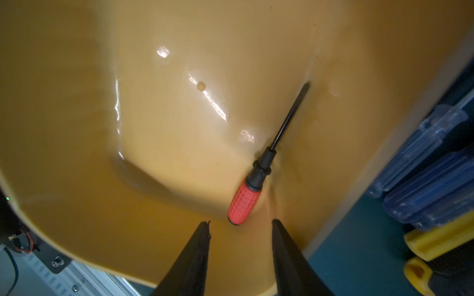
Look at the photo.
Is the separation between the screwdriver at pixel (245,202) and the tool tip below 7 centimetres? Yes.
